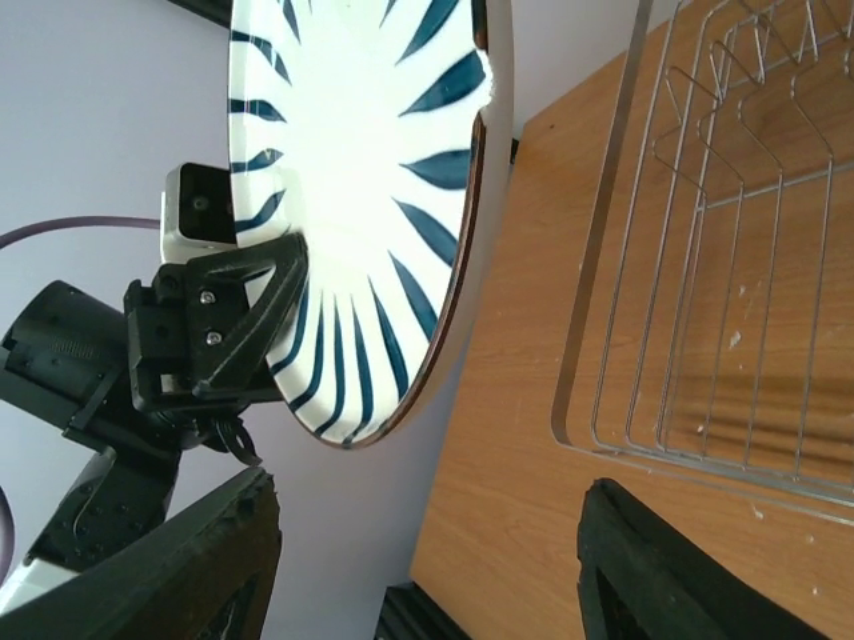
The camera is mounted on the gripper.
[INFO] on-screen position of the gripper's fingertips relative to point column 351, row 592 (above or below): above
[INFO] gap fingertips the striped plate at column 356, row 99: 13 centimeters
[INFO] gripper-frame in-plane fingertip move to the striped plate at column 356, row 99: 3 centimeters to the left / 6 centimeters up
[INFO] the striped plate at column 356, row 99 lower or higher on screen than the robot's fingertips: higher
